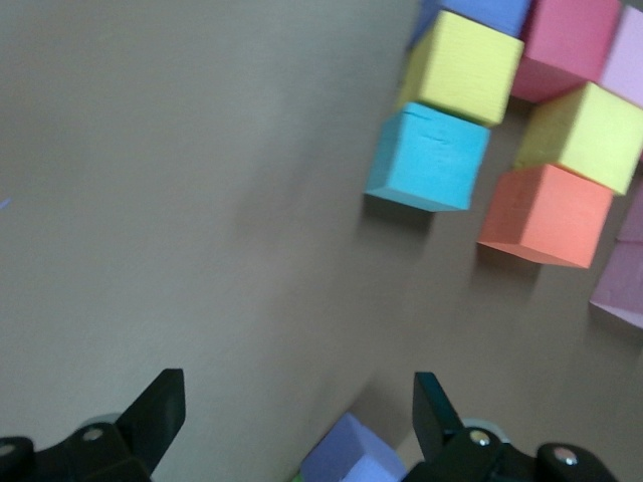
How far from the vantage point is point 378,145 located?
1.031 ft

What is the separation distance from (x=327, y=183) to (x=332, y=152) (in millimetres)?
25

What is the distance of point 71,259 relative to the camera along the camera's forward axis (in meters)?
0.287

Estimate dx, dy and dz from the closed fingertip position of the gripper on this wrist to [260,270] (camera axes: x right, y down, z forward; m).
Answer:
(-0.040, -0.042, 0.144)

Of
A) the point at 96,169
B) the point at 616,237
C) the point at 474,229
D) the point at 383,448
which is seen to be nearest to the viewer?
the point at 96,169

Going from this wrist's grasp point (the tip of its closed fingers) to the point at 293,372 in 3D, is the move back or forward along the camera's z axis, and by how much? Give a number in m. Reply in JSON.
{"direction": "forward", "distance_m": 0.153}

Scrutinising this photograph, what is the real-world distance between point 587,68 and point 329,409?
327 millimetres

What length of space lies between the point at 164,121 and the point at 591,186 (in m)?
0.322

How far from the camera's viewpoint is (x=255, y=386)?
31.4cm

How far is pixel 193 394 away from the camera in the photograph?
1.007 ft

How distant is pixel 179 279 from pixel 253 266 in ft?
0.189

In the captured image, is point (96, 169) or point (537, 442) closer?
point (96, 169)

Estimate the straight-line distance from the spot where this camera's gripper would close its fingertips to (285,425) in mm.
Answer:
179

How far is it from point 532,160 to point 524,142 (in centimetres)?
2.9

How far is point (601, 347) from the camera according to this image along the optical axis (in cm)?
36.1

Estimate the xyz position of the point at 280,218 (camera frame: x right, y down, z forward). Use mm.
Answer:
(-35, -21, 309)

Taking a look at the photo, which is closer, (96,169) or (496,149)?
(96,169)

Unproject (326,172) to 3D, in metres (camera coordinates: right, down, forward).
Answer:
(0.001, -0.058, 0.312)

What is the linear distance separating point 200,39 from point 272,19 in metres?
0.057

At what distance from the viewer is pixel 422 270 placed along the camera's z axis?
32.8cm

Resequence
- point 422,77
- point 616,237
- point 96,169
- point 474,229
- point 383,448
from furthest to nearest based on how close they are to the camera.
point 616,237 → point 474,229 → point 383,448 → point 96,169 → point 422,77

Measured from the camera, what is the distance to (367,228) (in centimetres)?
31.9

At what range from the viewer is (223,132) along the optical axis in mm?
298

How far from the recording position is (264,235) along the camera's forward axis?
12.10 inches

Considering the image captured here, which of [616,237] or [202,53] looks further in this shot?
[616,237]

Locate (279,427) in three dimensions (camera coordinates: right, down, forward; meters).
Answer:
(-0.037, 0.150, 0.319)

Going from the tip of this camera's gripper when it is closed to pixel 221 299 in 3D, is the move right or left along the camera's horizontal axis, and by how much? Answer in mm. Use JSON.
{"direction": "left", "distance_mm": 70}
